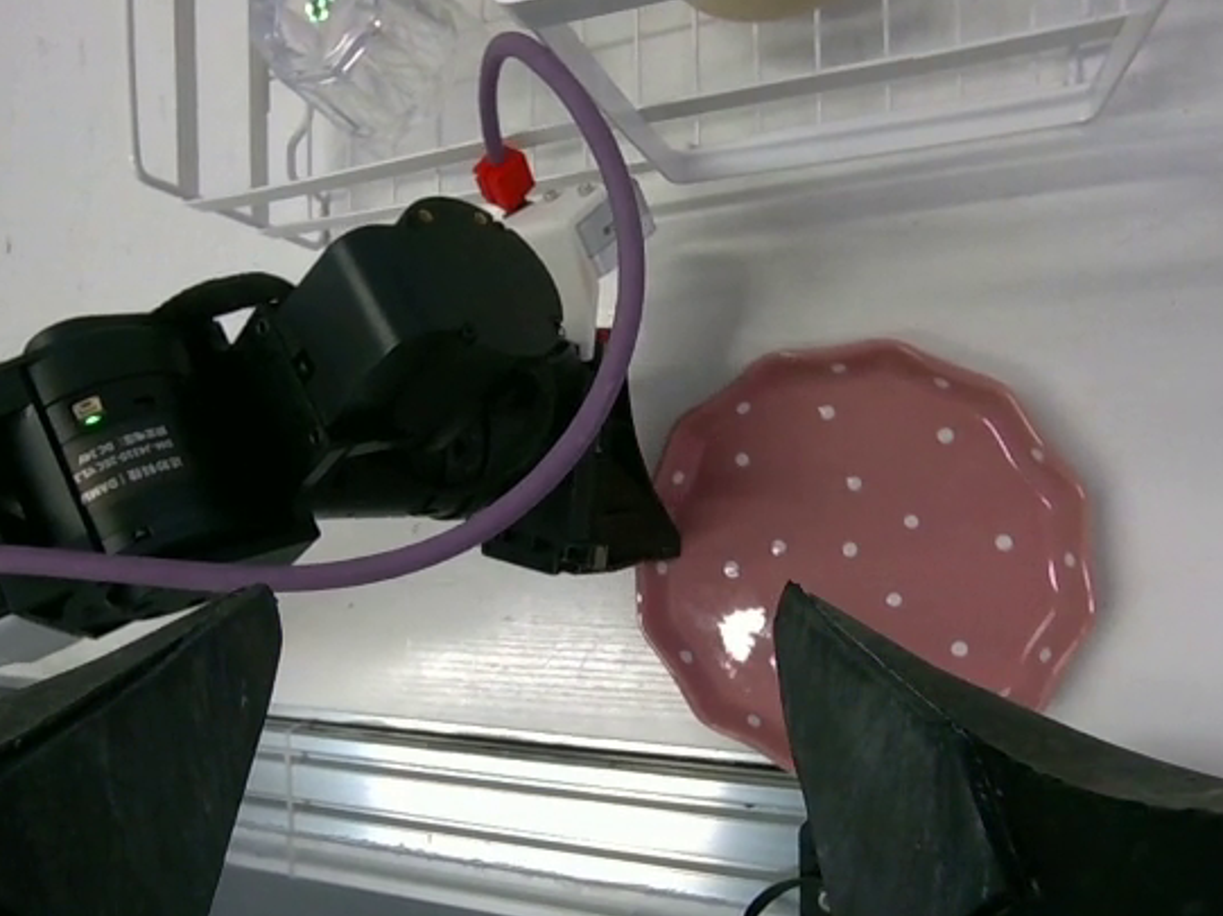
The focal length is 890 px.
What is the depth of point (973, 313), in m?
0.389
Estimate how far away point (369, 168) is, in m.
0.391
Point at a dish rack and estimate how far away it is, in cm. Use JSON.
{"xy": [975, 82], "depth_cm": 38.2}
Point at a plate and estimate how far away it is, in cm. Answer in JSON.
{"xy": [880, 473], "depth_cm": 39.6}
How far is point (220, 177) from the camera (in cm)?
54.8
